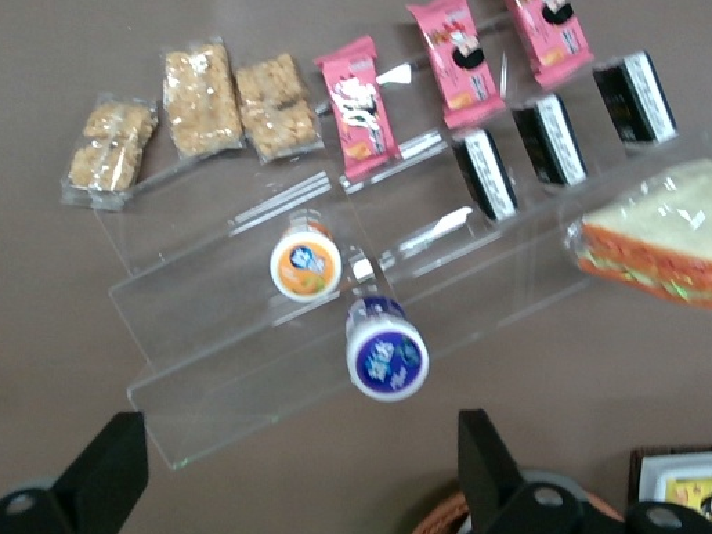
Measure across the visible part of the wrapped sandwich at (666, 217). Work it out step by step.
True span: about 10.1 cm
Endpoints: (648, 292), (680, 165)
Span in the image = sqrt((680 - 648)^2 + (292 - 165)^2) = 131 px
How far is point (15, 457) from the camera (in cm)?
59.9
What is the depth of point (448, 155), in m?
0.573
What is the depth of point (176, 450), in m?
0.605
